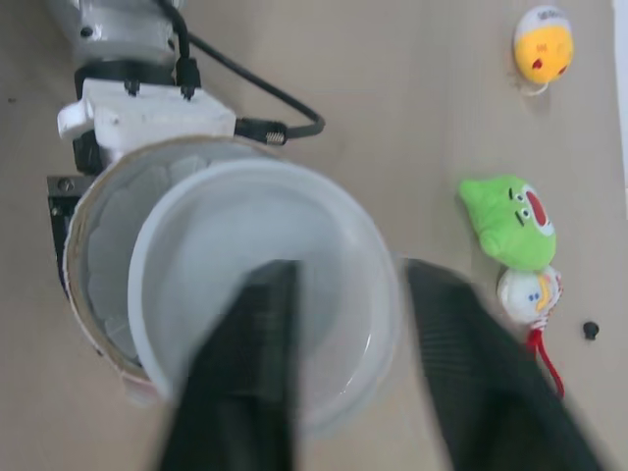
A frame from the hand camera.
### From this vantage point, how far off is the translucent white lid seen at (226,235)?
9.6 centimeters

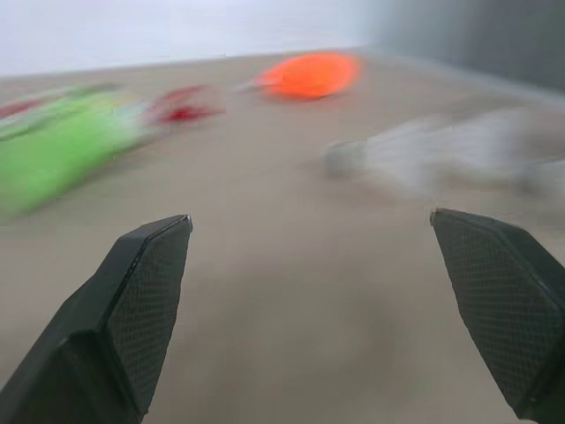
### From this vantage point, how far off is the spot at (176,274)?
9.0 centimeters

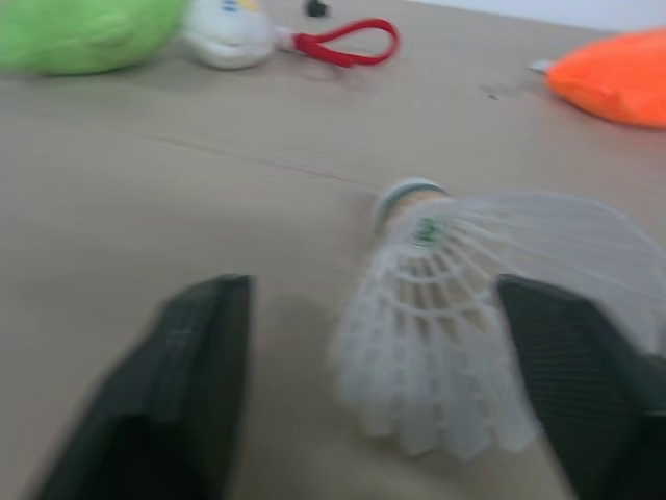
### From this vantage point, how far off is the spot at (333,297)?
13.1 centimeters

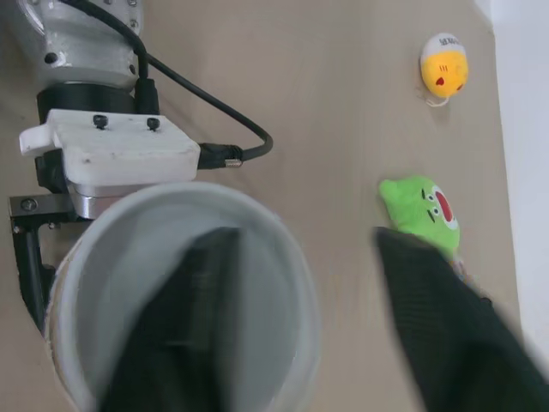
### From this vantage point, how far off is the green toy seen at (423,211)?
35.6 centimeters

